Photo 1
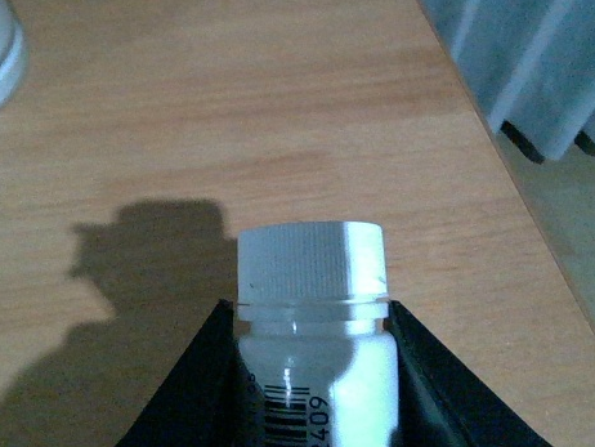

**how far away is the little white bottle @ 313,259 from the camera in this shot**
85mm.

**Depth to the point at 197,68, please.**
288mm.

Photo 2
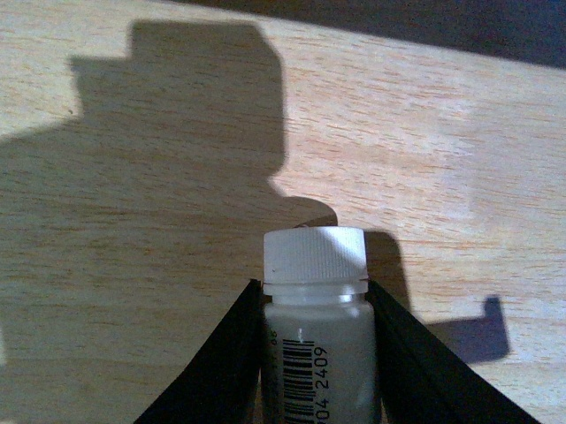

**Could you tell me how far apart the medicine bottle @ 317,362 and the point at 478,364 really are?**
66mm.

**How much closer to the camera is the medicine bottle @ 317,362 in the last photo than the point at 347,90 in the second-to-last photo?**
207mm.

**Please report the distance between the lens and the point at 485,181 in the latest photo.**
120mm.

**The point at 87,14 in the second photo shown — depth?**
108mm.

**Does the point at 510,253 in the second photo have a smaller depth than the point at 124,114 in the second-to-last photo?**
Yes.

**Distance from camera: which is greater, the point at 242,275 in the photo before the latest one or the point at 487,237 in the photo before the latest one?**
The point at 487,237 in the photo before the latest one.

